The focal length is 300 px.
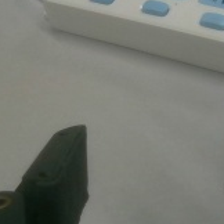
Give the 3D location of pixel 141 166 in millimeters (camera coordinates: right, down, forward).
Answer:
(18, 33, 177)

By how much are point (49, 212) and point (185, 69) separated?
0.561 ft

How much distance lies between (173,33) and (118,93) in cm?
5.5

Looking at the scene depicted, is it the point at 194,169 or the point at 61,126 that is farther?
the point at 61,126

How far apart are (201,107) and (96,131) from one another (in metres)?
0.071

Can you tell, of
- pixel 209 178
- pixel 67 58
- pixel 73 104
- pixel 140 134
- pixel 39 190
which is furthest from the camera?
pixel 67 58

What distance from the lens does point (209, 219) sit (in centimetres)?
15.4

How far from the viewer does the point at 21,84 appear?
22.6 cm

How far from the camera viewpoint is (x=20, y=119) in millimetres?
208

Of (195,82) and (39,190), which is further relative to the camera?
(195,82)

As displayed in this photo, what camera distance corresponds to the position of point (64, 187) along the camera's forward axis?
0.240 ft

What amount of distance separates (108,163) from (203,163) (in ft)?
0.186

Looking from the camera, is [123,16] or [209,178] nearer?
[209,178]

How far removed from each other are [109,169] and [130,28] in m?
0.102

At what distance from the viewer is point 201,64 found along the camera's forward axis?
0.211m

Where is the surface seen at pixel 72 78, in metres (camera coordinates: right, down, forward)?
(-0.028, -0.025, 0.224)

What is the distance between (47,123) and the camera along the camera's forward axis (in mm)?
203

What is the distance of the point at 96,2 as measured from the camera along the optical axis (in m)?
0.226

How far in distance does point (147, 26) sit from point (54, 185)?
0.163 metres

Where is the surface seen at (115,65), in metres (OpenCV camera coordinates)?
(0.003, -0.034, 0.227)

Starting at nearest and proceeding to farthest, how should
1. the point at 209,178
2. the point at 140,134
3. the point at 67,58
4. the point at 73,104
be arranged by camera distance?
the point at 209,178 → the point at 140,134 → the point at 73,104 → the point at 67,58

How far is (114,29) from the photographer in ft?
0.738

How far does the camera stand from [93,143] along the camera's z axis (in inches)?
7.47
